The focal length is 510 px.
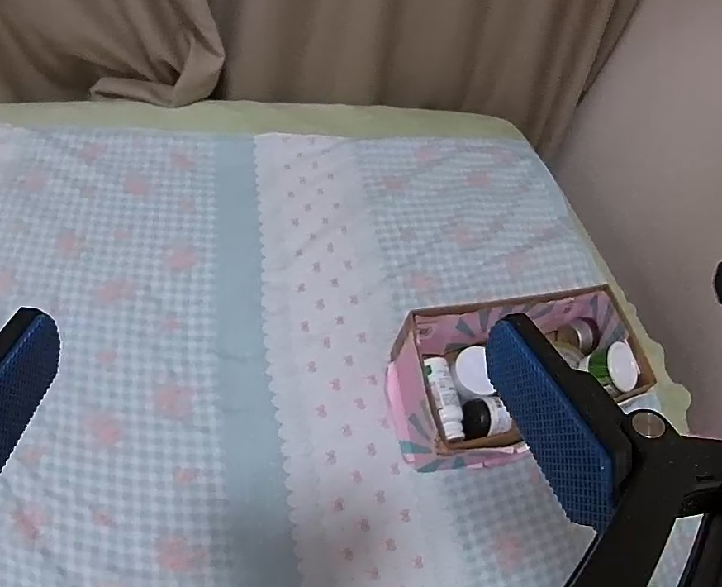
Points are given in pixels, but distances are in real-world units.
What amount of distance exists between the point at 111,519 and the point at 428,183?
0.76 metres

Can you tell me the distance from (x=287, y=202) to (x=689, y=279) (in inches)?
29.65

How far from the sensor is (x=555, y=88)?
962mm

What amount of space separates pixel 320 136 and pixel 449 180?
26.5cm

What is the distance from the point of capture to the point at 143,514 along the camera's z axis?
1.634 feet

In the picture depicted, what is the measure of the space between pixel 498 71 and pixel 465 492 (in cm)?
80.4

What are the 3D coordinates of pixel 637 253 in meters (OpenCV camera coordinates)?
(0.565, -0.050, 0.925)

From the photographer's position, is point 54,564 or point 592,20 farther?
point 592,20

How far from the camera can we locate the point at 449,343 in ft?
2.21

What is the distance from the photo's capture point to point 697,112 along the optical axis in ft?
2.37

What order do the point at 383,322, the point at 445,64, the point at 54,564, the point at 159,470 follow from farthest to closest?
the point at 445,64
the point at 383,322
the point at 159,470
the point at 54,564

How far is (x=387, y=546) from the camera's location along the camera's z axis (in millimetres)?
543

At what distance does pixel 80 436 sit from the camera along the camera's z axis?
0.53m

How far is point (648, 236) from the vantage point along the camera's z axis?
0.89 metres

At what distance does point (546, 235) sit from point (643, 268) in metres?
0.23

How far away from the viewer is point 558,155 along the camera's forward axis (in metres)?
1.12

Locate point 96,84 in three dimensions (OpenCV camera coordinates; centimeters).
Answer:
(-47.2, -36.2, 76.2)

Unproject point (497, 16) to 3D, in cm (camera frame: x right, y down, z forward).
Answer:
(28.7, -51.6, 85.9)

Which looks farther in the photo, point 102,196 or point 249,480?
point 102,196

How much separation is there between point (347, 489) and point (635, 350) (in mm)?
412

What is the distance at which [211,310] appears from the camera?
0.68 metres

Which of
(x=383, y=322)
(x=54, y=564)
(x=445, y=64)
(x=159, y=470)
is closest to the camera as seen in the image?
(x=54, y=564)

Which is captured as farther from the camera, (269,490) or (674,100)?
(674,100)
